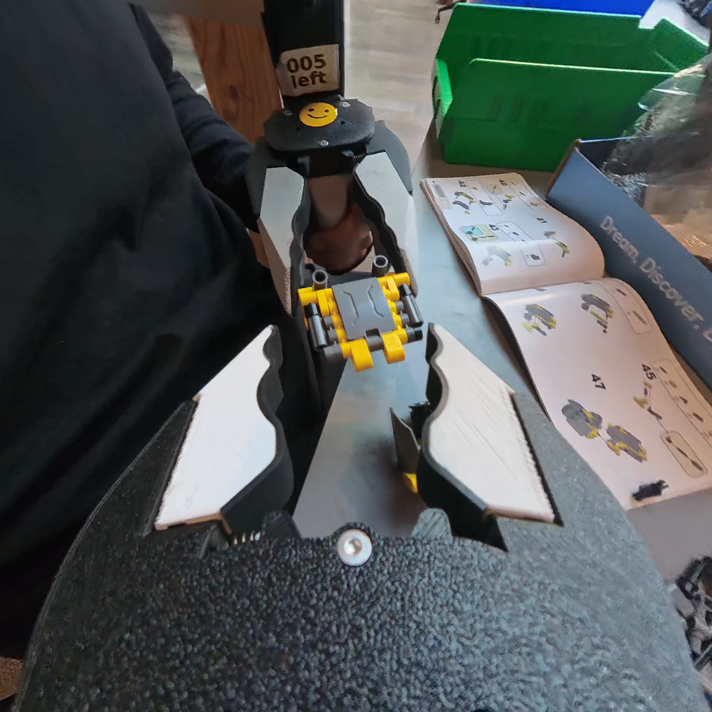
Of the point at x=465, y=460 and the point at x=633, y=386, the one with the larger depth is the point at x=633, y=386.
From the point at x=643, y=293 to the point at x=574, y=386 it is 12.7 centimetres.
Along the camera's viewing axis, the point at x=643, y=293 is 26.7 centimetres out.
